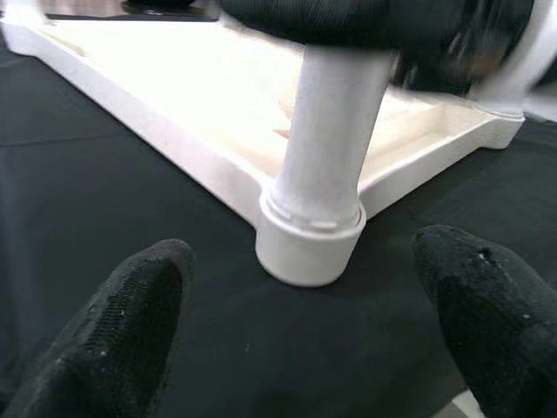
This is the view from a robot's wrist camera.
> what is distance of the point at <325, 355> to the camera
Give it in inches. No need to be exact.
6 inches.
> what is distance of the point at <427, 200> to the camera
Give it in inches. No need to be exact.
11 inches.
> what is distance of the point at <414, 178> to the camera
Give it in inches. No need to be exact.
11 inches.
